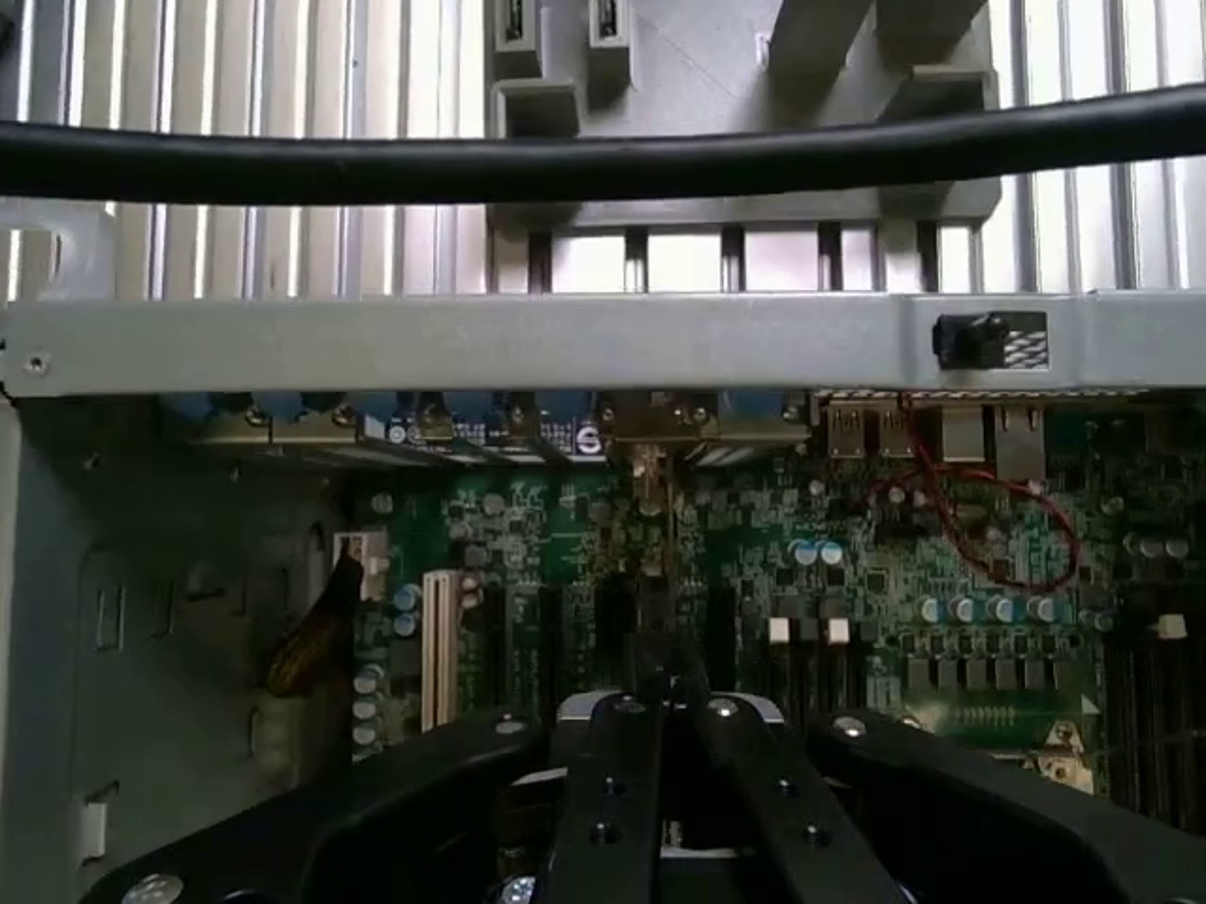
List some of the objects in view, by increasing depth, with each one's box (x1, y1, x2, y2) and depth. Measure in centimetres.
- gray fixture block: [4, 292, 1206, 399], 12.5 cm
- thin red wire: [872, 396, 1080, 593], 26.3 cm
- gray fixture block: [880, 64, 997, 218], 26.5 cm
- gray fixture block: [494, 79, 580, 137], 26.8 cm
- green motherboard: [358, 407, 1206, 763], 27.2 cm
- gray fixture block: [494, 0, 543, 81], 28.1 cm
- gray fixture block: [492, 0, 1001, 234], 30.1 cm

